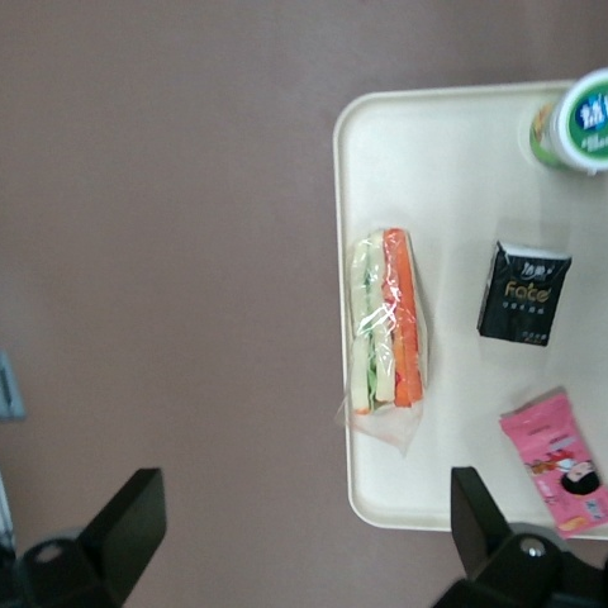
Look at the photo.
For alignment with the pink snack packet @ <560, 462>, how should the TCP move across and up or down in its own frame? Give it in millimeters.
It's 182 millimeters to the right and 101 millimeters down.
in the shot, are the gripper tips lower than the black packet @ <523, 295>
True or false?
True.
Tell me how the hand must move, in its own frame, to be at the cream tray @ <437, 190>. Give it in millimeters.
The hand-frame displacement from the fingertips to the cream tray @ <437, 190> is 83 millimeters to the right, 112 millimeters up and 242 millimeters forward.
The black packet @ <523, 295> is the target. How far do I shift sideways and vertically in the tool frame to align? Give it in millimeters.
Aligning the claw with the black packet @ <523, 295> in the gripper frame takes 144 millimeters to the right and 33 millimeters up.
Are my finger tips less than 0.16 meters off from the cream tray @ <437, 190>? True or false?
False.
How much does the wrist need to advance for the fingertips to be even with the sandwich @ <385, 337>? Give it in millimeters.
Around 221 millimeters forward.
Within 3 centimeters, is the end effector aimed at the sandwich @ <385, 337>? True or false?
False.
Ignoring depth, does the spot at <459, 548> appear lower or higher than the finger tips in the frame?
The spot at <459, 548> is lower in the frame.
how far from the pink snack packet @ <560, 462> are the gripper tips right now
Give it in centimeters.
Approximately 30.3 centimeters.
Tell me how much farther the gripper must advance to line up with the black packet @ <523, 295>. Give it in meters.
It's 0.217 meters.
